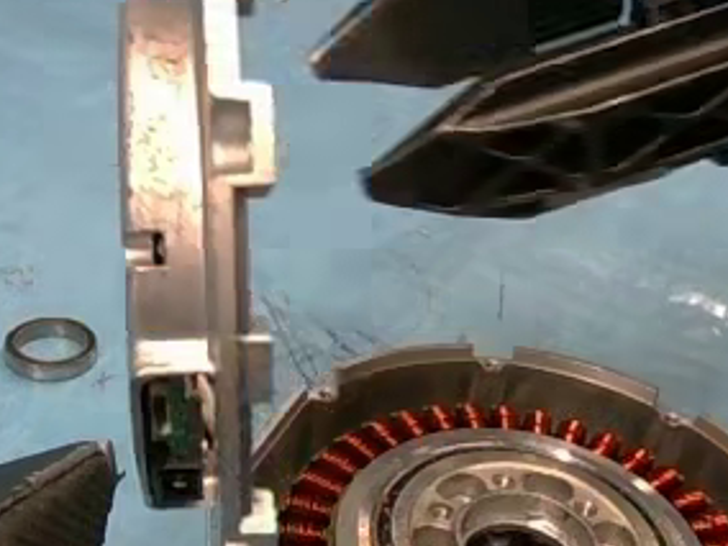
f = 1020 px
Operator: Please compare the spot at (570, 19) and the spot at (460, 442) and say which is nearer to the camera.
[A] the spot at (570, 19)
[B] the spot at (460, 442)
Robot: B
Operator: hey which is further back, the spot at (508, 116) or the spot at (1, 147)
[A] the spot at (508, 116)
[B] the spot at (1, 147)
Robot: B
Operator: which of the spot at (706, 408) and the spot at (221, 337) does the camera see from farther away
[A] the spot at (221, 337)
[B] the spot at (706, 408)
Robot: B
